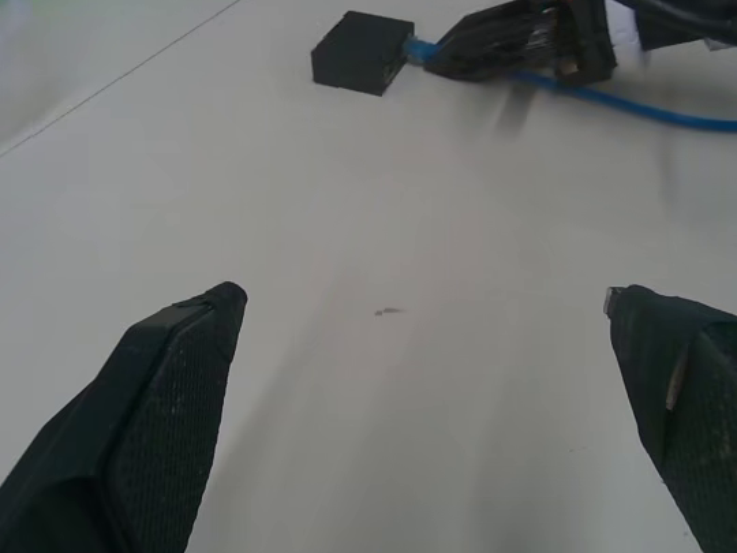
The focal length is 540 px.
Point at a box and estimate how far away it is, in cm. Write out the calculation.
Position in the image: (362, 52)
Edge pixels: (317, 44), (407, 61)
Apparent size = √((407 - 317)² + (61 - 44)²) = 92 px
Real size ≈ 5.3 cm
Depth = focal length · real size / apparent size = 540 · 5.3 / 92 = 31.1 cm
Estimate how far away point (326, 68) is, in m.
0.306
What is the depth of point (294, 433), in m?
0.171
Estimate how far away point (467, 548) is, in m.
0.148
